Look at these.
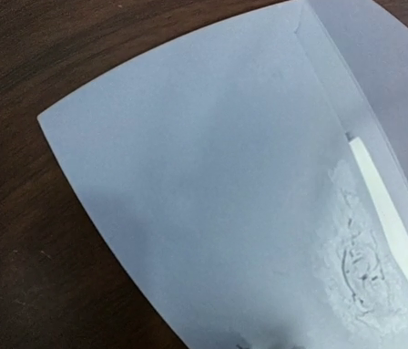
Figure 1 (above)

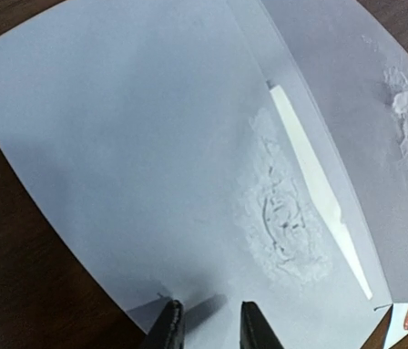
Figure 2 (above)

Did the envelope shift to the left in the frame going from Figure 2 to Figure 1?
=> No.
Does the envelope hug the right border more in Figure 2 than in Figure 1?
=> No.
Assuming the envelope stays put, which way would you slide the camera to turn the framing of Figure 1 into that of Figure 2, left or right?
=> Right.
